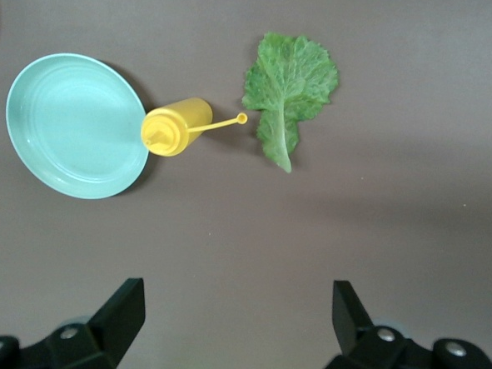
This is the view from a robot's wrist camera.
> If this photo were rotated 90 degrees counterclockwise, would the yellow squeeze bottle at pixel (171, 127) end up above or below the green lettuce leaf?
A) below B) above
A) below
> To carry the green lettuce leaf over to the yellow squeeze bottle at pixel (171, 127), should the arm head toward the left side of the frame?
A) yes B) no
A) yes
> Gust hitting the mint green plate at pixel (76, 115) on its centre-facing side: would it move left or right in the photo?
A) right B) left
B) left
